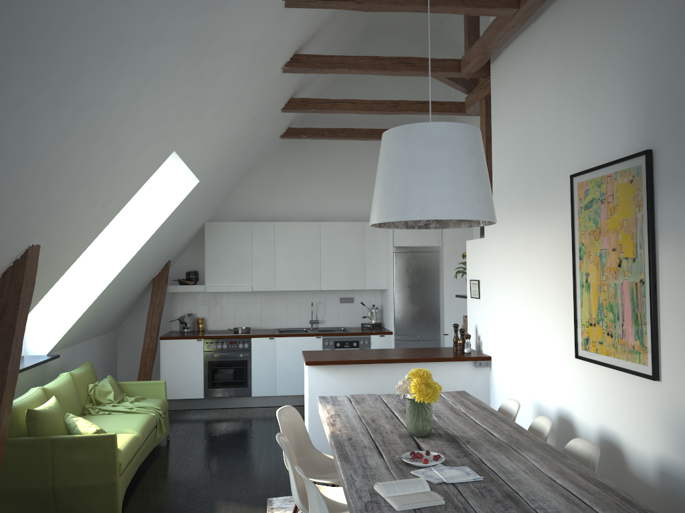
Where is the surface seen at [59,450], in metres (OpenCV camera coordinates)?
(-1.90, 1.31, 3.99)

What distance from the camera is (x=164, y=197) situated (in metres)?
5.67

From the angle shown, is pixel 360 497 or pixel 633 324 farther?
pixel 633 324

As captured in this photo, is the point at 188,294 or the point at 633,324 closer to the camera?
the point at 633,324

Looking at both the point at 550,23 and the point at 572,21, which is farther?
the point at 550,23

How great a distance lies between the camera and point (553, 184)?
414cm

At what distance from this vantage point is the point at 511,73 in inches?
191

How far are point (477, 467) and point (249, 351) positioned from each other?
5011 mm

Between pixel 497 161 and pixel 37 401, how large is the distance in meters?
4.16

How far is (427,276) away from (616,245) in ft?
14.3

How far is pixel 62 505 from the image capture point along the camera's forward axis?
401cm

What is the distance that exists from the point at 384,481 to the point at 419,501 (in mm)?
300

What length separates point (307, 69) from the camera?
5.23 meters

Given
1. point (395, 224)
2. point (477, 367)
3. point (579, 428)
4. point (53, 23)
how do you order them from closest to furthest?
point (53, 23), point (395, 224), point (579, 428), point (477, 367)

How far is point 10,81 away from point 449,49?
6575 millimetres

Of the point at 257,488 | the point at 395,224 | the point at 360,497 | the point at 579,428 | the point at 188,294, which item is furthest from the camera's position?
the point at 188,294

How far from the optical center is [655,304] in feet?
9.90

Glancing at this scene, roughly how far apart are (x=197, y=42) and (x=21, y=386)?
3430 millimetres

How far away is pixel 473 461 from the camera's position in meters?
2.83

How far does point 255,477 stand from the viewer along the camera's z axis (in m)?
4.90

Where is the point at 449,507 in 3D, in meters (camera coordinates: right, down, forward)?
(0.41, 0.97, 2.29)

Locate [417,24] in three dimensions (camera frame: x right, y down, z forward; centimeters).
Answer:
(93, -289, 737)

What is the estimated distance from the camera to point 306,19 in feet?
15.6
